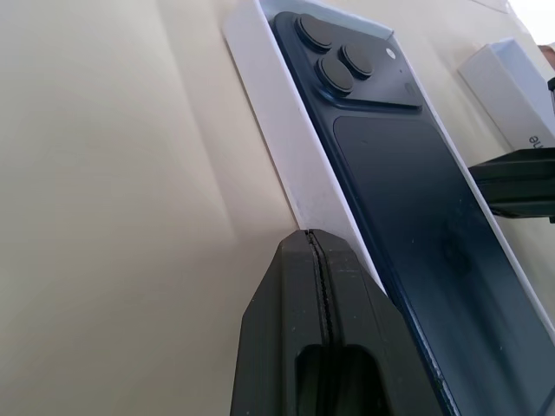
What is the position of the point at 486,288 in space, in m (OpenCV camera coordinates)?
(0.072, 0.027, 0.117)

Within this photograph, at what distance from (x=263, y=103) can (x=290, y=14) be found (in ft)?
0.125

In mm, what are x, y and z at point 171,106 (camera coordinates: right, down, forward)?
(-33, -33, 108)

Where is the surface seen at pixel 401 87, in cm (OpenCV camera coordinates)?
(5.5, -5.4, 15.0)

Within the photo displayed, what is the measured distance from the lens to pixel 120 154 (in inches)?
3.57

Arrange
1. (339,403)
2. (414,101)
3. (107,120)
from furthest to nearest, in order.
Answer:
(414,101)
(107,120)
(339,403)

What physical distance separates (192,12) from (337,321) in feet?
0.413

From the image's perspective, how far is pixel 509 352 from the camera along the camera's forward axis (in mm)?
108

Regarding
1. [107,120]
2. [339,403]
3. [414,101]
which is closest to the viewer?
[339,403]

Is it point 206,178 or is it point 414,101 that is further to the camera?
point 414,101

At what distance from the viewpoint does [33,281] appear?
2.80 inches

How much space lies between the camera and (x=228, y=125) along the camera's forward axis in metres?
0.116

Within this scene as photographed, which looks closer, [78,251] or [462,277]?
[78,251]

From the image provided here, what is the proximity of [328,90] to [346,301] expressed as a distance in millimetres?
77

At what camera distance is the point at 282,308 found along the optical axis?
0.206 ft

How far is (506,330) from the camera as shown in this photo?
0.112 m

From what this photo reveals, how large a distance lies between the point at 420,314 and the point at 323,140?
57mm

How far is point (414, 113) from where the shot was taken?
0.149 m

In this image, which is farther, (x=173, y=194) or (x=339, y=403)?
(x=173, y=194)

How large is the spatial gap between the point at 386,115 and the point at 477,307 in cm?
7.5

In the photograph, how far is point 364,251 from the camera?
0.092 m

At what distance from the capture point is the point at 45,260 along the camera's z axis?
0.073 m

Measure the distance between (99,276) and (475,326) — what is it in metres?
0.107
